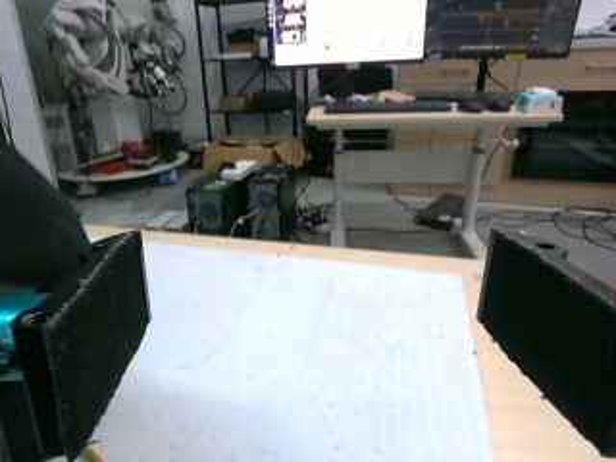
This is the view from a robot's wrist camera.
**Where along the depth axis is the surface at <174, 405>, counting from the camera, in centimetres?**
about 28.1 cm

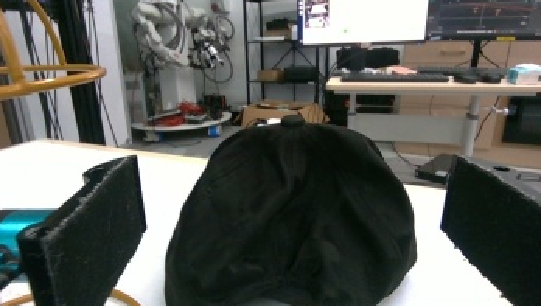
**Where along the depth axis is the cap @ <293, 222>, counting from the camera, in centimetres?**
about 25.2 cm

